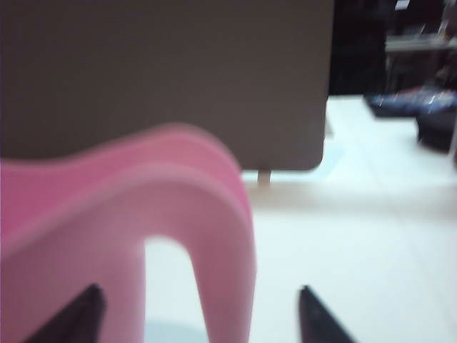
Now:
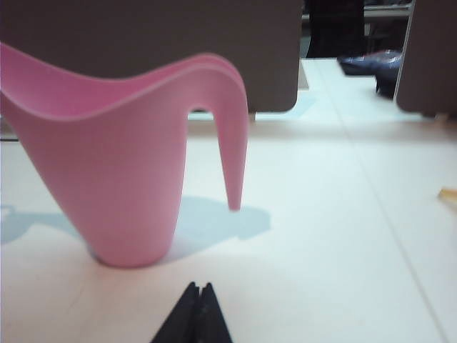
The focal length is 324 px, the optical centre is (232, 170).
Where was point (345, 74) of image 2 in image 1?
[376, 117]
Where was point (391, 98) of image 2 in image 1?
[442, 153]
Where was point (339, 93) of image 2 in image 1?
[372, 143]
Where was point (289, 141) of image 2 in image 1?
[316, 216]
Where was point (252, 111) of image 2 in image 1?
[267, 171]
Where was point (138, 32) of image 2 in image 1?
[128, 79]
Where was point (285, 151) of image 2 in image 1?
[312, 232]
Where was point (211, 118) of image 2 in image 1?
hidden
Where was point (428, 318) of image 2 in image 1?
out of view
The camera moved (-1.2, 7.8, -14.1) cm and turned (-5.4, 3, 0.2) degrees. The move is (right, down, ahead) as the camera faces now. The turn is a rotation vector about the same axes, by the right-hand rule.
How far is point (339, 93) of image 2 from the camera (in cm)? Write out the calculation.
In image 1: (372, 143)
Lens distortion: small
With the camera's turn undone = (372, 143) rotated by (5.4, -3, -0.2) degrees = (354, 112)
Parallax in y = 112 − 93 = 19 px
Pixels from centre = 112 − 170 = -58 px
Depth = (focal length × move down − pixels from centre × move ahead) ÷ parallax = (324 × 7.8 − (-58) × (-14.1)) ÷ 19 = (2527.2 − 817.8) ÷ 19 = 1709.4 ÷ 19 = 90.0 cm
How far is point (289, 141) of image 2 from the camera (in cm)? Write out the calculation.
In image 1: (316, 216)
Lens distortion: small
With the camera's turn undone = (316, 216) rotated by (5.4, -3, -0.2) degrees = (298, 185)
Parallax in y = 185 − 141 = 44 px
Pixels from centre = 185 − 170 = 15 px
Depth = (focal length × move down − pixels from centre × move ahead) ÷ parallax = (324 × 7.8 − 15 × (-14.1)) ÷ 44 = (2527.2 − (-211.5)) ÷ 44 = 2738.7 ÷ 44 = 62.2 cm
